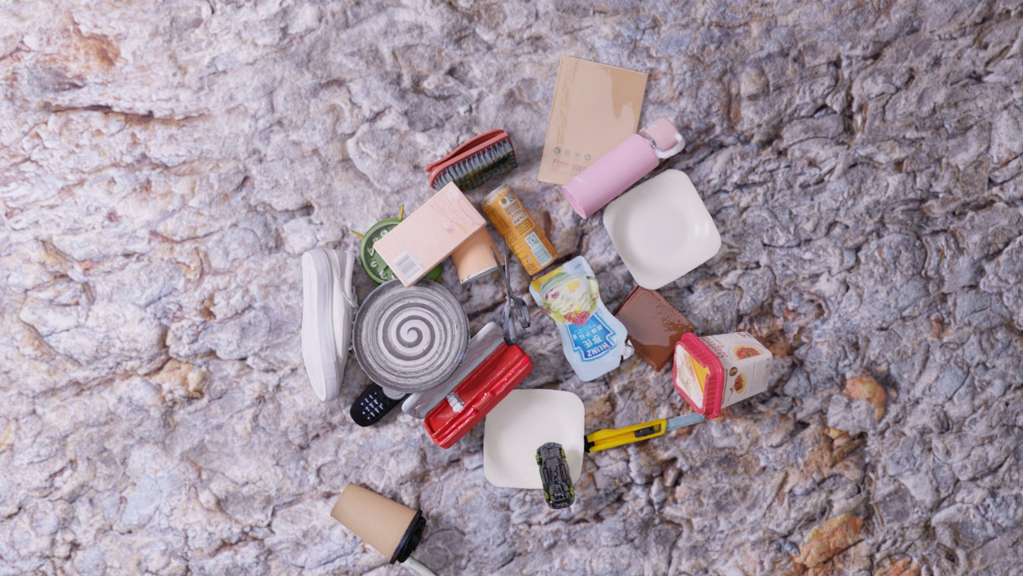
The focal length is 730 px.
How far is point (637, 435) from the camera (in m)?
1.21
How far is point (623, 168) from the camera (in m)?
1.12
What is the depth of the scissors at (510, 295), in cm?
113.6
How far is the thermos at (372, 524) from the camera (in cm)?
116.2
